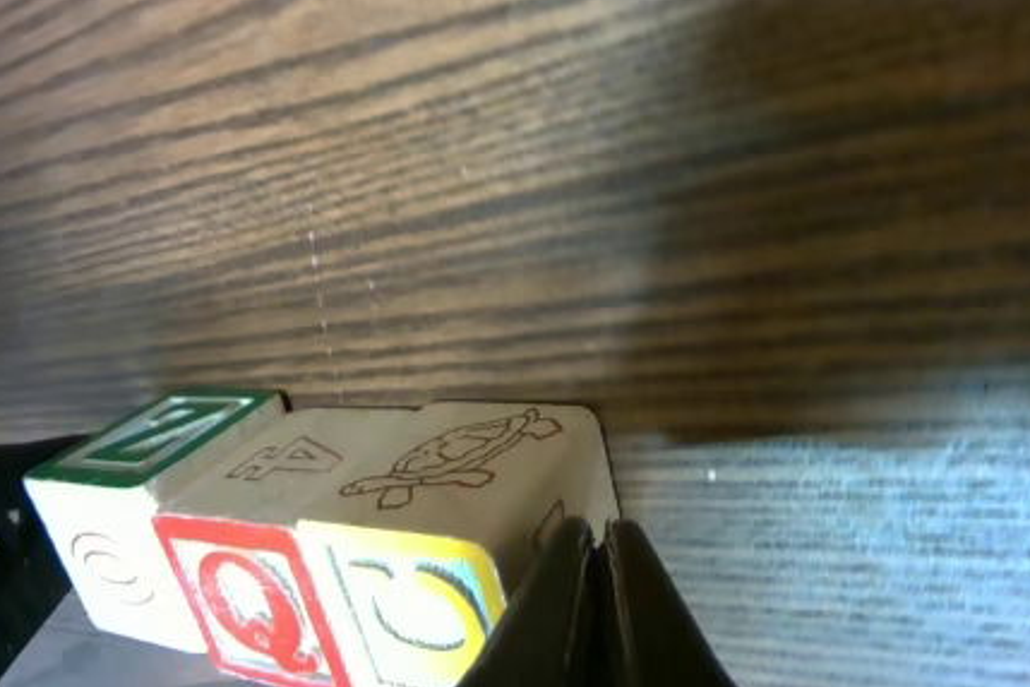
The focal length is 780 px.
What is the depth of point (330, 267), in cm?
12.3
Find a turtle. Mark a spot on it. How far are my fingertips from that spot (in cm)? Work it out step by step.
Where the fingertips would meet: pixel (591, 561), depth ≈ 9.5 cm
Turtle: pixel (442, 462), depth ≈ 10.5 cm
Ahead = object depth - fingertip depth = 10.5 - 9.5 = 1.0 cm
Right of the fingertips ≈ -2.0 cm
Down from the fingertips ≈ -1.0 cm
Distance = sqrt(ahead^2 + right^2 + down^2) = sqrt(1.0^2 + (-2.0)^2 + (-1.0)^2) = 2.4 cm
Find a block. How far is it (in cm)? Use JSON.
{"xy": [102, 486], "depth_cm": 11.6}
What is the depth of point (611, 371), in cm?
10.9
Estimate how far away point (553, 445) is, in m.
0.104
